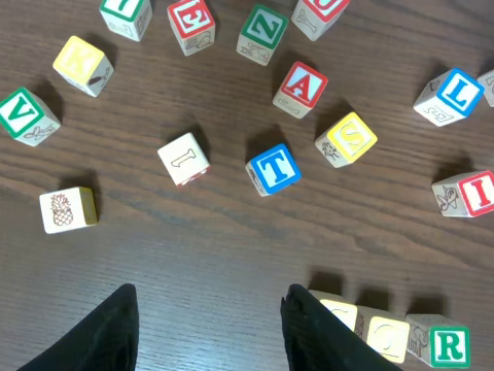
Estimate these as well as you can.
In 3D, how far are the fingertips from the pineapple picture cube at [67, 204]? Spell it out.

seven inches

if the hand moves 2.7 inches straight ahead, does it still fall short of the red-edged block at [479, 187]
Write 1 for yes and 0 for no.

1

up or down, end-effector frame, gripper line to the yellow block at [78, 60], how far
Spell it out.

up by two inches

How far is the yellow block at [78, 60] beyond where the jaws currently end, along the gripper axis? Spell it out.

eight inches

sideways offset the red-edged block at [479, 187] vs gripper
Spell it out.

right by eight inches

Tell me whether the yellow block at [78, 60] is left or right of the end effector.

left

